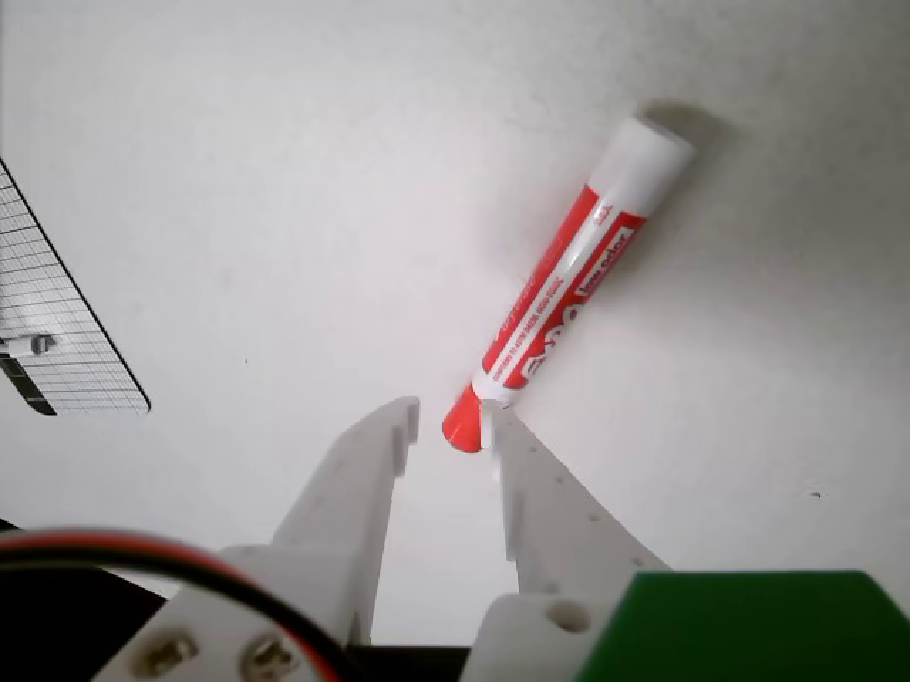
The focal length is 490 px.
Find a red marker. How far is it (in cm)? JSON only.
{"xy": [646, 157], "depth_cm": 10.1}
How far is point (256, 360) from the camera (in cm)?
17.5
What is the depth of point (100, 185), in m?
0.148
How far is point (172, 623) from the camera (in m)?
0.065
